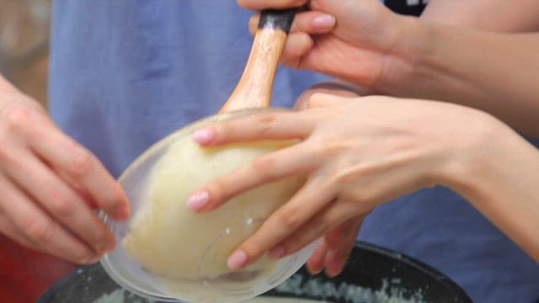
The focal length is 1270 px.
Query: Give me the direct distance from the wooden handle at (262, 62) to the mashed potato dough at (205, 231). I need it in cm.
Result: about 12.5 centimeters
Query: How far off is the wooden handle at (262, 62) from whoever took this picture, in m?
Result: about 0.785 meters
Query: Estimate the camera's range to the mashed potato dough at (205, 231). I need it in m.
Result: about 0.719 meters
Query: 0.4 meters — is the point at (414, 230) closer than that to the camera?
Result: no
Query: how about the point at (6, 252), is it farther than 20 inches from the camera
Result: yes
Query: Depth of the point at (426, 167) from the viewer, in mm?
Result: about 708 millimeters
